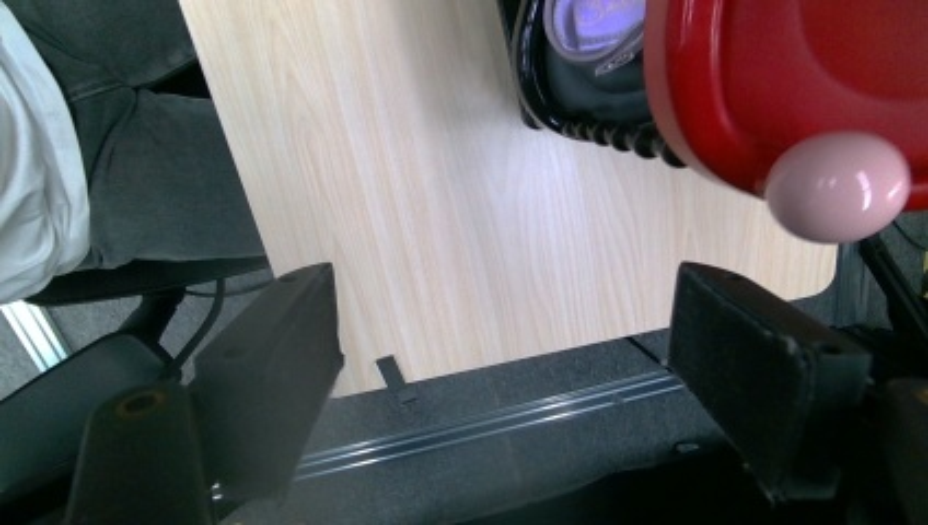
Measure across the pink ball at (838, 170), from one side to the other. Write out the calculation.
Real size ≈ 3.0 cm
Edges: (838, 132), (838, 241)
Apparent size = 241 − 132 = 109 px
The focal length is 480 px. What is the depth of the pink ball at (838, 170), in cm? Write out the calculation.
Depth = focal length × real size / apparent size = 480 × 3.0 / 109 = 13.2 cm
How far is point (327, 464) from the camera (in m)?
1.34
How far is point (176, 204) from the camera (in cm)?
52.0
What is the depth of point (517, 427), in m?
1.34
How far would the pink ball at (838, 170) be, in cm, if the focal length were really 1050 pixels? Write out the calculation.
Depth = focal length × real size / apparent size = 1050 × 3.0 / 109 = 28.9 cm
